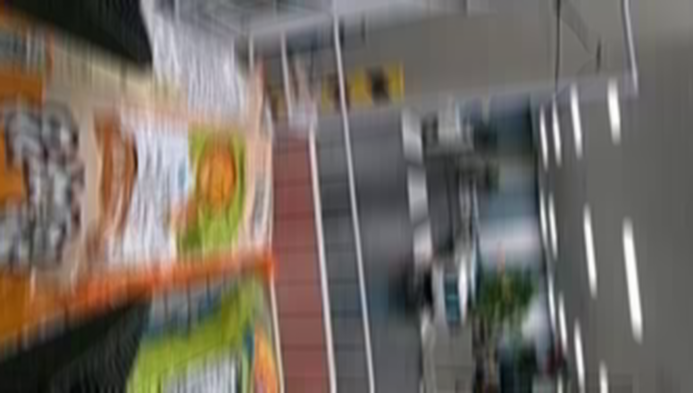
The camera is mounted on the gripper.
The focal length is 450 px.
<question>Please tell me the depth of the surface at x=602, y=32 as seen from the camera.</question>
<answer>5.7 feet</answer>
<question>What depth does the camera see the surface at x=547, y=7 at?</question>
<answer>5.9 feet</answer>
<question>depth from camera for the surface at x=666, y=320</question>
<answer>15.3 feet</answer>
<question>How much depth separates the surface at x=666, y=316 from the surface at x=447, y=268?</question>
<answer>3.5 feet</answer>
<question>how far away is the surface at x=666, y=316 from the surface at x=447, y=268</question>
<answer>7.4 feet</answer>
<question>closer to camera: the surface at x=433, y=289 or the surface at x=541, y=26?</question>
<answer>the surface at x=541, y=26</answer>
